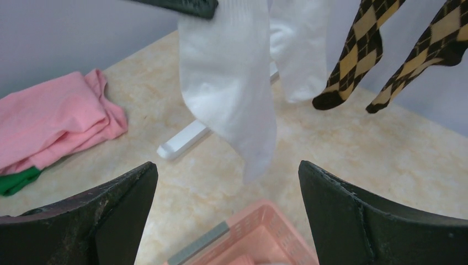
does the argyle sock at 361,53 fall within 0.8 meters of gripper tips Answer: Yep.
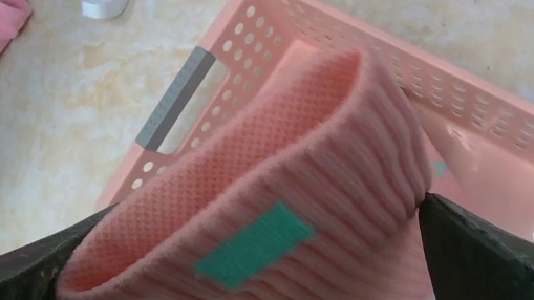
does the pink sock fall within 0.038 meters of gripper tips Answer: Nope.
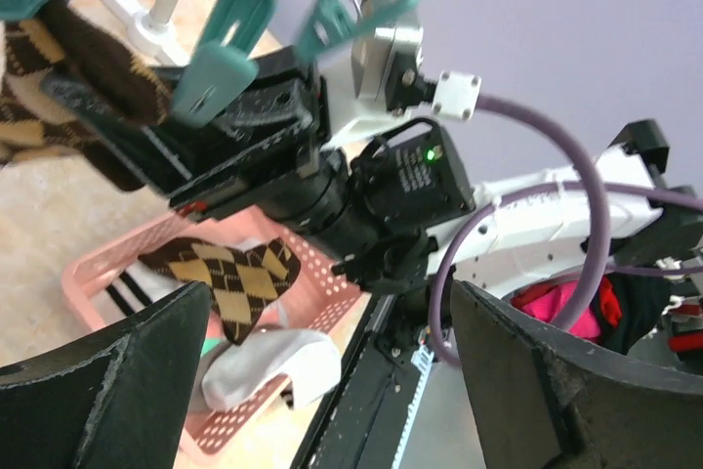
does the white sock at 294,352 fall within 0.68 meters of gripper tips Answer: Yep.
